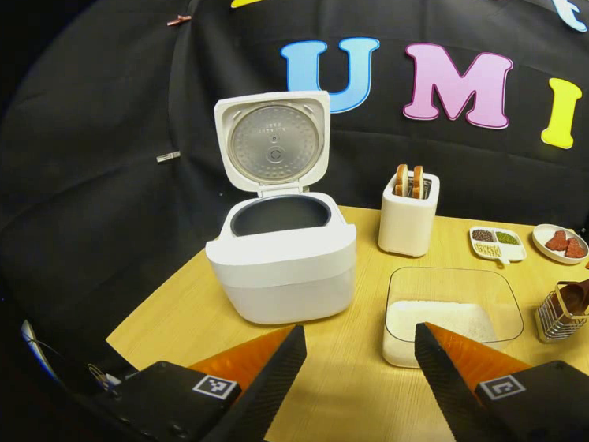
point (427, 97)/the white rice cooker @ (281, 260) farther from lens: Point (427, 97)
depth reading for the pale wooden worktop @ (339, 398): 0.272 m
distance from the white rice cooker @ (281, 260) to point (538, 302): 0.528 m
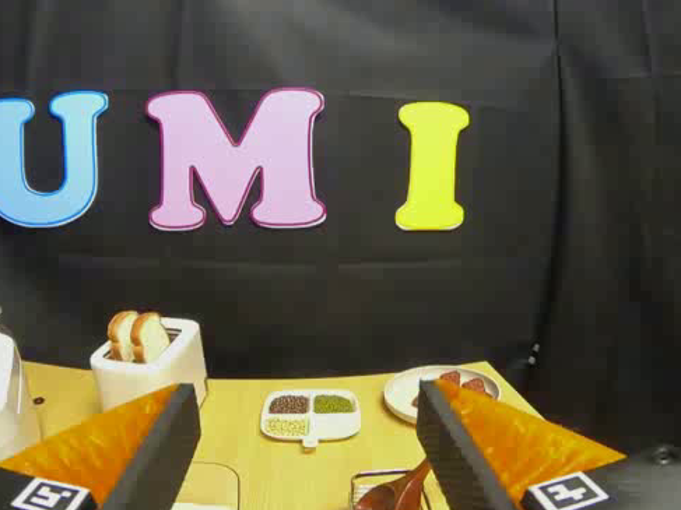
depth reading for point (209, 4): 0.783 m
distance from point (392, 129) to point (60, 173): 0.714 m
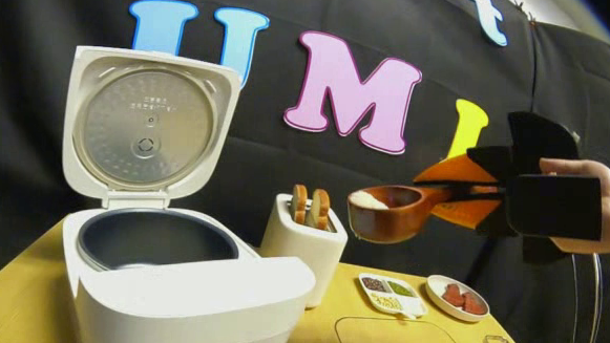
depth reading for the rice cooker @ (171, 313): 0.201 m
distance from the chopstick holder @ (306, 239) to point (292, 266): 0.219 m
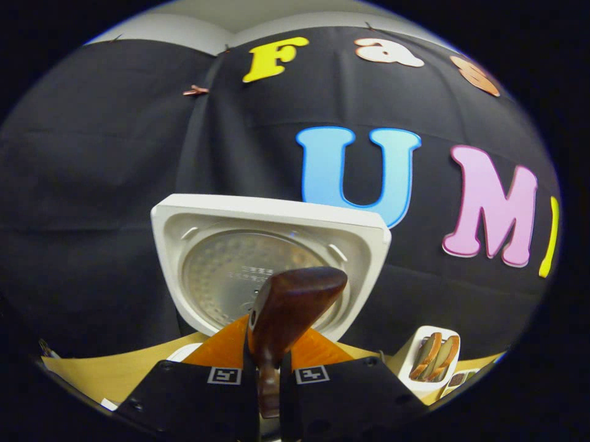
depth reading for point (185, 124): 0.649 m
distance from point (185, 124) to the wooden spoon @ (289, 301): 0.889 m
